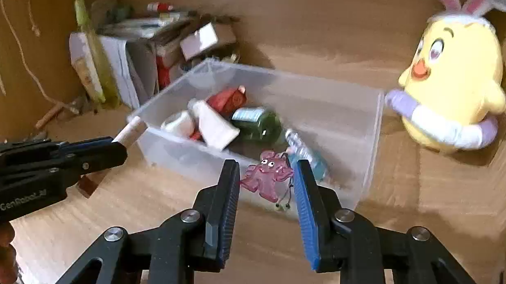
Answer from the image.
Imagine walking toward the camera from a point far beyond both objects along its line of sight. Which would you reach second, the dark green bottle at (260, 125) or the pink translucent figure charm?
the pink translucent figure charm

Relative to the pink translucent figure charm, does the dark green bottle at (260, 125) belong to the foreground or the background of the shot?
the background

